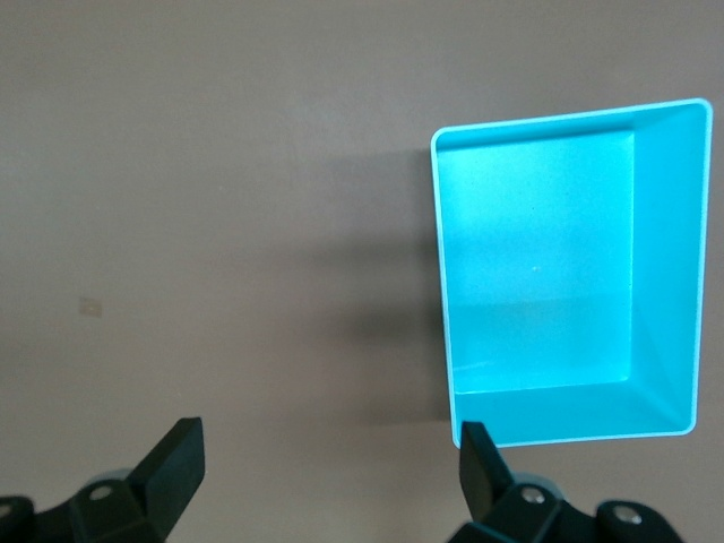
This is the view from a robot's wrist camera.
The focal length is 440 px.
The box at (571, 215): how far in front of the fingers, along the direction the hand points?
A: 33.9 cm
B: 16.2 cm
A
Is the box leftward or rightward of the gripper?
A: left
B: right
B
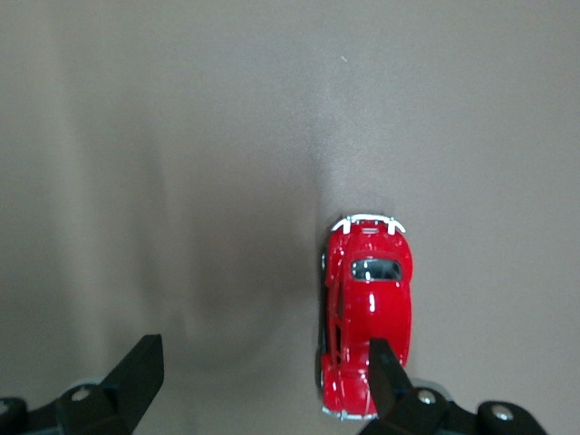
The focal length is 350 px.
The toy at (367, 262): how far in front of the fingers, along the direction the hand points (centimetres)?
1.5 cm
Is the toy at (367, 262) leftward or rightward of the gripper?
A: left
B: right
B
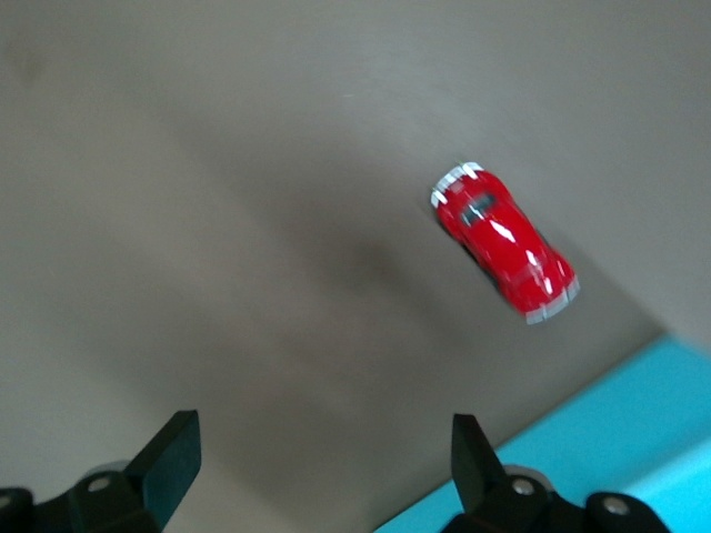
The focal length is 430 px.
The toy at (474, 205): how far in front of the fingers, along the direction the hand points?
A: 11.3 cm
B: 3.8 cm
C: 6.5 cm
A
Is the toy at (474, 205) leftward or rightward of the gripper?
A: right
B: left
A
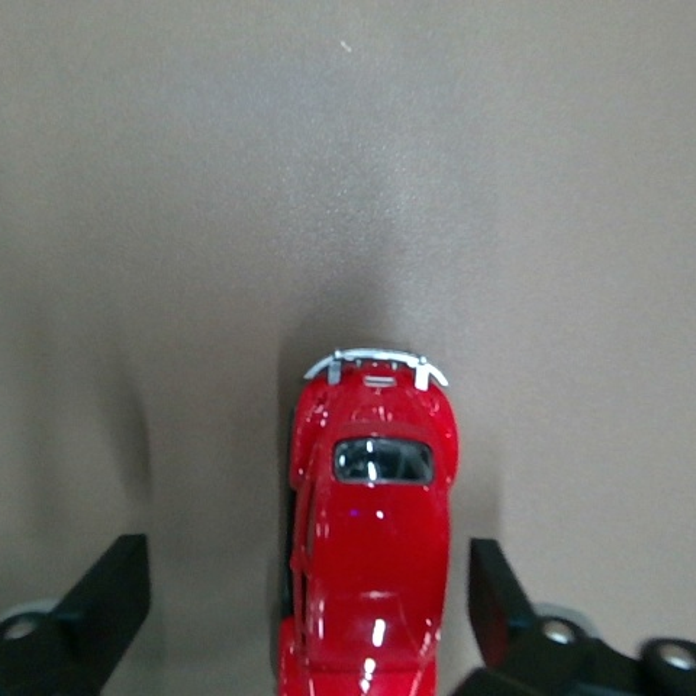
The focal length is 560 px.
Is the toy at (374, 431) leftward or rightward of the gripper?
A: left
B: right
B
